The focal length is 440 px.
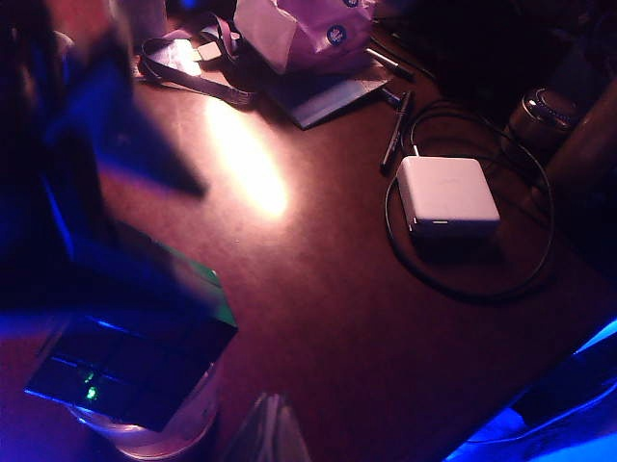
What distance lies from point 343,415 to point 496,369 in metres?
0.128

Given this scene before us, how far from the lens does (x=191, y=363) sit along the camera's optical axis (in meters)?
0.185

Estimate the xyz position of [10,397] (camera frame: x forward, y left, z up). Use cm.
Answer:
(27.4, 19.1, -10.6)

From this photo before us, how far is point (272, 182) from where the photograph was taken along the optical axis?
16.41 inches

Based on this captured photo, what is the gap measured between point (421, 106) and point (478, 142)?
8.0cm

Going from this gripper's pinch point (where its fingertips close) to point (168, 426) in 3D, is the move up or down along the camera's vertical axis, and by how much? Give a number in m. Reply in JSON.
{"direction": "down", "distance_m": 0.060}

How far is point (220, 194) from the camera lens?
0.398m

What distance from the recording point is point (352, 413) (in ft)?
0.994

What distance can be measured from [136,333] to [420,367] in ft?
0.746

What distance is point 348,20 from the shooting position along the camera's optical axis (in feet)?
1.596

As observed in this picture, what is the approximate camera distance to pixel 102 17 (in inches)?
20.76

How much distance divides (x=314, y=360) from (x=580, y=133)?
0.317m

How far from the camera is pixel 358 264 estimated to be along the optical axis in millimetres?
377

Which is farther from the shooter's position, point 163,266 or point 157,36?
point 157,36

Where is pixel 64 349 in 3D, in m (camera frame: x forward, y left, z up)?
(0.163, 0.093, -0.045)

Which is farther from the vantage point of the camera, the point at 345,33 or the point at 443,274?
the point at 345,33

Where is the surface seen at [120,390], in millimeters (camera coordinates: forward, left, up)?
(177, 78, -65)

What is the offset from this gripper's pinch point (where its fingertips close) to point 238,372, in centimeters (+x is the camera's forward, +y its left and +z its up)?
(21.2, 4.4, -6.3)

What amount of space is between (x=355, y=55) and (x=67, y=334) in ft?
1.489

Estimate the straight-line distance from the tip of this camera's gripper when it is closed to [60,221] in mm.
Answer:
80

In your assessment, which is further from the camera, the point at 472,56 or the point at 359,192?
the point at 472,56

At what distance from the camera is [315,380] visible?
31.2cm

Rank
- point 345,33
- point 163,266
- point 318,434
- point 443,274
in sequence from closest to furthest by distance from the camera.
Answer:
point 163,266
point 318,434
point 443,274
point 345,33

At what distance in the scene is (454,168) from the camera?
42.2 cm

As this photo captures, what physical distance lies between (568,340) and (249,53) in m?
0.434

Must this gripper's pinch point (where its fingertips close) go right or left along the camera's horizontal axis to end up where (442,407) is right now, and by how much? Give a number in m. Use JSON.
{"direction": "right", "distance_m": 0.101}

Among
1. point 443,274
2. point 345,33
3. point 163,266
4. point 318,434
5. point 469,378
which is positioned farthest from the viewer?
point 345,33
